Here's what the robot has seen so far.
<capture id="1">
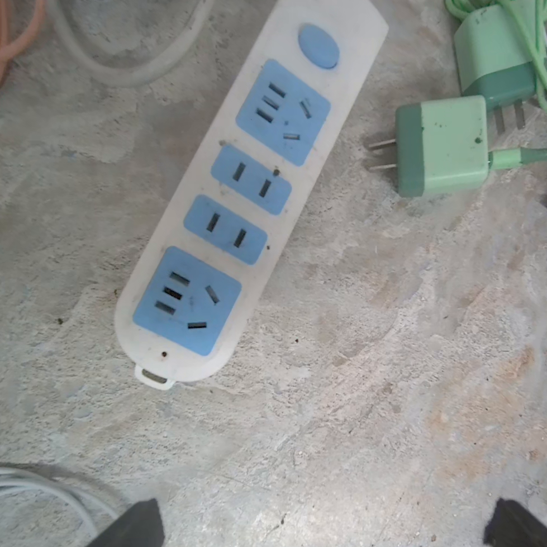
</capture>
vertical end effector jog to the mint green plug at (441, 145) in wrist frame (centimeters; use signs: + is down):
-6.8
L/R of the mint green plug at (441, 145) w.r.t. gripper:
right
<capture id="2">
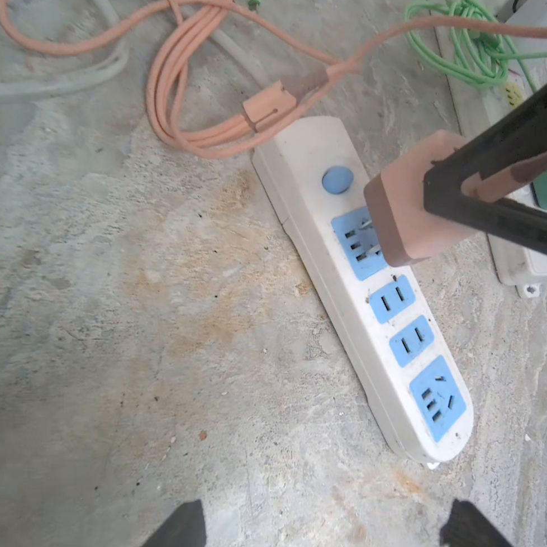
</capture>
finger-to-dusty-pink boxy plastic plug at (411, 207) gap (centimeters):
12.7
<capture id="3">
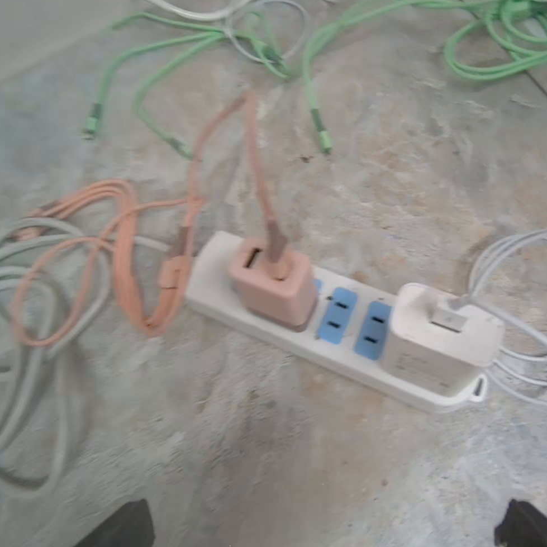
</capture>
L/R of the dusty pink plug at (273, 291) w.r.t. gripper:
left
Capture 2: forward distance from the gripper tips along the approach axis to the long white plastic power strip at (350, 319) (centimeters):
11.0
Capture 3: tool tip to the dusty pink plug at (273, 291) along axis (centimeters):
10.5
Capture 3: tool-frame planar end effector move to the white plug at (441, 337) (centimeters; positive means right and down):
[4.8, -0.1]
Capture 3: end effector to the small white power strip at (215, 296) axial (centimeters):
15.5
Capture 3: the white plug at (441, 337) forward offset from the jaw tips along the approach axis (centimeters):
7.5
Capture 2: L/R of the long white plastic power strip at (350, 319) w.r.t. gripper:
right
